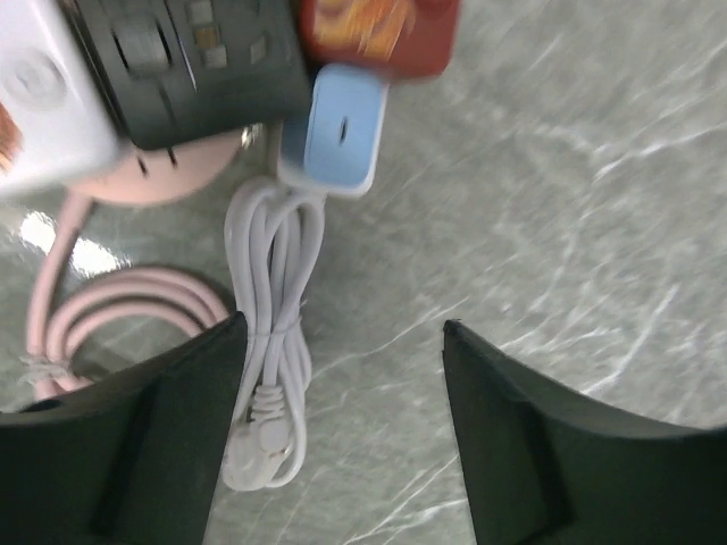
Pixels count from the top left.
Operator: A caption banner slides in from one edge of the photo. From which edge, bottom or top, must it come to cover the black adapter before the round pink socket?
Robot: Top.
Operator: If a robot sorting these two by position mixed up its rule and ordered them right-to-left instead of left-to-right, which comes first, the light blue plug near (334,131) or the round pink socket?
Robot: The light blue plug.
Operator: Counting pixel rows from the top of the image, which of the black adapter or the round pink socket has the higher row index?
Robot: The round pink socket.
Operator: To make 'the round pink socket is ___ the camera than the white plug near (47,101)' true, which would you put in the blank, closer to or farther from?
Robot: Farther from.
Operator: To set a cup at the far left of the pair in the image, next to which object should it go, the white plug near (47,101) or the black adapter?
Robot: The white plug.
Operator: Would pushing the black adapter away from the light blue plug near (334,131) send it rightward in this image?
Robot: No.
